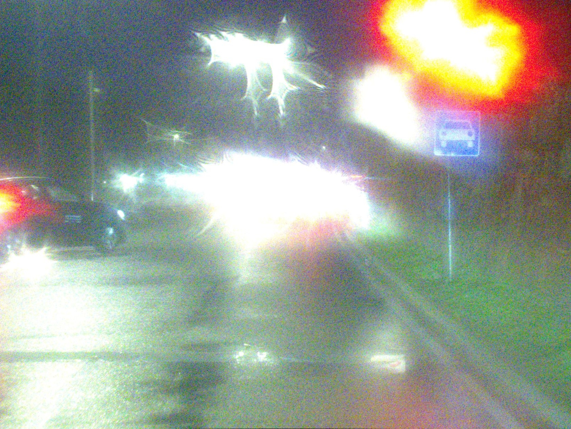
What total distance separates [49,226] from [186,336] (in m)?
12.3

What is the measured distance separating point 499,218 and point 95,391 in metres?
8.67

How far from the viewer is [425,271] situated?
18.3m

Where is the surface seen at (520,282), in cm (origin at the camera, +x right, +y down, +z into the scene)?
(272, 78, 1416)

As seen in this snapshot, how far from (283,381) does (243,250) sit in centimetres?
6791

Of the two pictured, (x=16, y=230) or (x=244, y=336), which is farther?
(x=16, y=230)

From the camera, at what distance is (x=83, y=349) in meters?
10.8

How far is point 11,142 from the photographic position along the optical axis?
26.0 meters

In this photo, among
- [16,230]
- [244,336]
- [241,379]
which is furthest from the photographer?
[16,230]

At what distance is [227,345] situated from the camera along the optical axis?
11.6m

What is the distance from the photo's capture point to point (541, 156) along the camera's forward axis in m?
16.2

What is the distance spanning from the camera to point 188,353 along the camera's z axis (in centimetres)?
1088

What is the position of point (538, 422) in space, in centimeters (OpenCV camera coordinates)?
(163, 133, 789)

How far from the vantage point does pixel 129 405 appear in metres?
8.33

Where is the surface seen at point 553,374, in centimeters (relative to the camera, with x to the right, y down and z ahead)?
(194, 115, 883)

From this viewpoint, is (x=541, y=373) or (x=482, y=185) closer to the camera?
(x=541, y=373)

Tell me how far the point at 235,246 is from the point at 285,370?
6730cm

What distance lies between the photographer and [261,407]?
8.27 metres

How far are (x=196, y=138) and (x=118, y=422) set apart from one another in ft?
228

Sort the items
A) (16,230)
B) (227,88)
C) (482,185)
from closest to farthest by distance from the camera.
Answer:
(482,185)
(16,230)
(227,88)

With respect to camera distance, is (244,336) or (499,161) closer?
(244,336)

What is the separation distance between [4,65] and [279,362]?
1737 cm

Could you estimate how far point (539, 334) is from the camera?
1081cm
